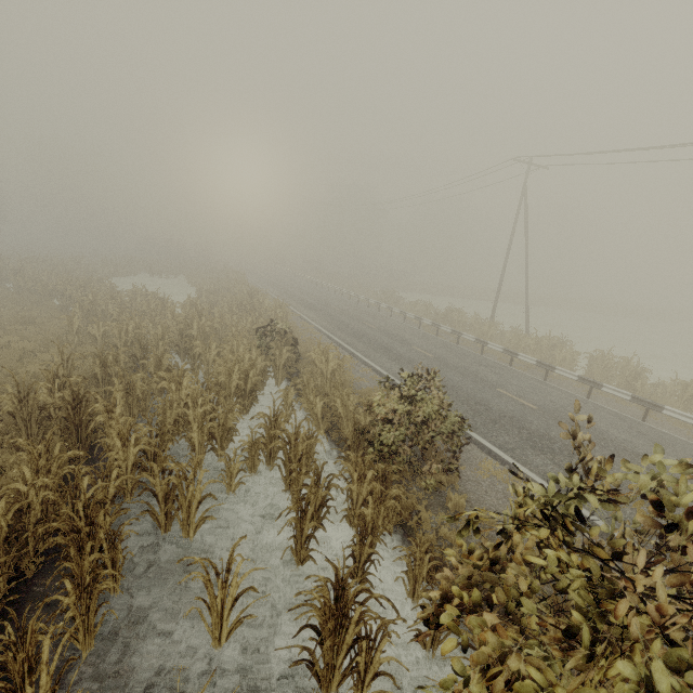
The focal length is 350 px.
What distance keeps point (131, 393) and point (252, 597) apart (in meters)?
6.06

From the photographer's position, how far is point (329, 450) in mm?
9398

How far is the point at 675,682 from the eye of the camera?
205cm

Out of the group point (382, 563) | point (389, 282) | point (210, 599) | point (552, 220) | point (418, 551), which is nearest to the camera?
point (210, 599)

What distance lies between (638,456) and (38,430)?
50.2ft

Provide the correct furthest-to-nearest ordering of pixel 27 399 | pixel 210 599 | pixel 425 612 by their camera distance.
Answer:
pixel 27 399 > pixel 210 599 > pixel 425 612

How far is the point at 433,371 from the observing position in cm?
775

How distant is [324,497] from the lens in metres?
6.50

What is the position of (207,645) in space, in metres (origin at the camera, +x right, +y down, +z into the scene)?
(-1.88, 4.05, 4.69)

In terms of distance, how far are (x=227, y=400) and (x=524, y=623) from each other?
867 centimetres

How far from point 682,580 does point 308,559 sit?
4900 mm

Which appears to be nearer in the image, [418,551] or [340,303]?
[418,551]

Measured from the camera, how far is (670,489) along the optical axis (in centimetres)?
834

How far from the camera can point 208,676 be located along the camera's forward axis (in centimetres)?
438

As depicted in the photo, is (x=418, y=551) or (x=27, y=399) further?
(x=27, y=399)

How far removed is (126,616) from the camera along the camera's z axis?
4887mm

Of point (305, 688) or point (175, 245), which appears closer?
point (305, 688)

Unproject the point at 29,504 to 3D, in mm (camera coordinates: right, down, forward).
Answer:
(-4831, 2403, 5285)

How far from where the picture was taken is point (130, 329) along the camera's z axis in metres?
13.0
